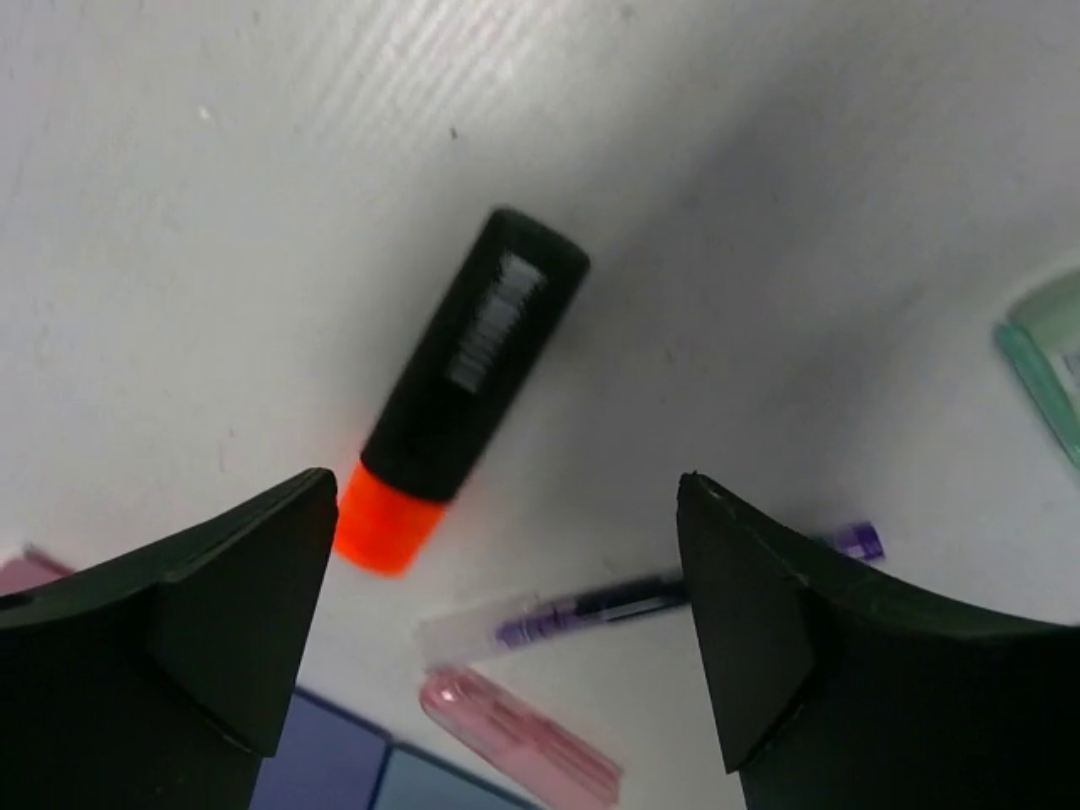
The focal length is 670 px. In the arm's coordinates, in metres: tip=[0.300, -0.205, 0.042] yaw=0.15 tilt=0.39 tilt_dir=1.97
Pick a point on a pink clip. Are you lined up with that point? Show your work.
Pink clip: at (552, 763)
Going straight down, the gripper lands at: (518, 426)
Offset right in the image ~ 0.011 m
Offset up in the image ~ -0.139 m
Image right, in the arm's axes = (cos(yaw), sin(yaw)) = (cos(0.15), sin(0.15)) = (0.989, 0.149)
Image up, in the arm's axes = (-sin(yaw), cos(yaw)) = (-0.149, 0.989)
Move = offset right * image right + offset up * image up = 0.011 * (0.989, 0.149) + (-0.139) * (-0.149, 0.989) = (0.032, -0.136) m
New position = tip + move = (0.300, -0.205) + (0.032, -0.136) = (0.332, -0.341) m
Length of the move = sqrt(0.032**2 + (-0.136)**2) = 0.140 m
Lined up (within 0.02 m)? 0.140 >= 0.02, so no
